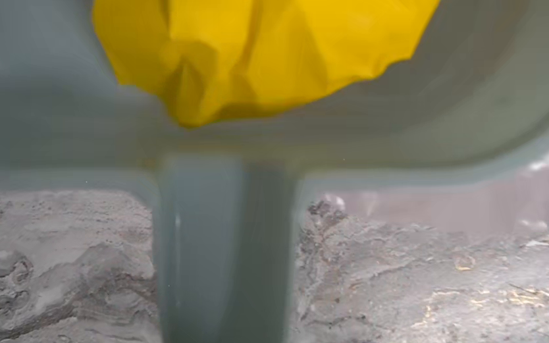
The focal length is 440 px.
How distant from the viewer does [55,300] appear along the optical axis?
1.382 ft

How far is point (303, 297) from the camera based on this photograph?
0.387 m

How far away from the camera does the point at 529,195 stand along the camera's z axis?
0.353m

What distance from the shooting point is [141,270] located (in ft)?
1.326

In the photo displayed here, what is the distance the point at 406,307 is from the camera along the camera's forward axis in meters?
0.377

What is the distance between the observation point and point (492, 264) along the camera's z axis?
364 millimetres

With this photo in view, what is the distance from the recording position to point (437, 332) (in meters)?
0.377

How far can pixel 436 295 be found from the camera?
0.373m

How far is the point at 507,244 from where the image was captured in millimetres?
360
